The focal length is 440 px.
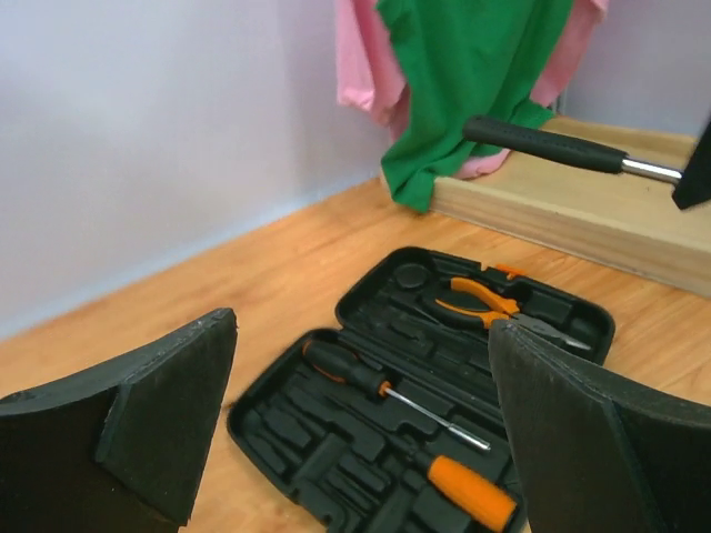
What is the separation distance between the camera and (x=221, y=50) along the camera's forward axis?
0.553 metres

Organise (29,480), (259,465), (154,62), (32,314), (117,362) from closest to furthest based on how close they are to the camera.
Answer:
(29,480) → (117,362) → (259,465) → (154,62) → (32,314)

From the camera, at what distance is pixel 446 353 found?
0.422 m

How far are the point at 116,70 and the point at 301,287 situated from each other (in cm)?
34.1

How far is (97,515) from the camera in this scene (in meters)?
0.077

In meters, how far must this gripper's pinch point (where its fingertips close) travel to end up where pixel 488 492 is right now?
0.222

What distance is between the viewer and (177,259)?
0.660 metres

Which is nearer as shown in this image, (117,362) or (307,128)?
(117,362)

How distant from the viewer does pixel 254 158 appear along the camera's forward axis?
0.649 metres

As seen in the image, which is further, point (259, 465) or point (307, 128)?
point (307, 128)

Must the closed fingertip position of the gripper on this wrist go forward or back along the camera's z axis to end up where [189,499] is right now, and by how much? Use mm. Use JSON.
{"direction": "back", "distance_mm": 36}

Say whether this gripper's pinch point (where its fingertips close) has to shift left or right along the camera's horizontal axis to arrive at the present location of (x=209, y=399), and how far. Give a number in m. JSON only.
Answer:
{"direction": "left", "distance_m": 0.044}

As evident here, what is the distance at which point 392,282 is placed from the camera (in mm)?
513

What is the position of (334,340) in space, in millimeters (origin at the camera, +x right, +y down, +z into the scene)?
(-28, 71, 442)

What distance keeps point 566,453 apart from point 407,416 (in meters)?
0.285

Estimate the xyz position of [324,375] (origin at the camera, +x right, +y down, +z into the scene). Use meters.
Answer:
(-0.036, 0.102, 0.422)

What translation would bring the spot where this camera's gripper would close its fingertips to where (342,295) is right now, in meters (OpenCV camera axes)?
(-0.021, 0.010, 0.332)

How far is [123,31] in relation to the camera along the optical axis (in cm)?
49.5

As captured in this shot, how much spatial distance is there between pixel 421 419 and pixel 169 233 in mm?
476

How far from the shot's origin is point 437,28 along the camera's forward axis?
477 mm

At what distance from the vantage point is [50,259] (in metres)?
0.583

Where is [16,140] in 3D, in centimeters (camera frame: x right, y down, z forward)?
(-40.5, -15.2, 50.1)

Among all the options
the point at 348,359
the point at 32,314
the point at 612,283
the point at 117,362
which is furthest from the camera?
the point at 32,314

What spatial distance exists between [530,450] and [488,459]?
0.821 ft

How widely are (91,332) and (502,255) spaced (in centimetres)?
54.0

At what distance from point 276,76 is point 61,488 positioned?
621 millimetres
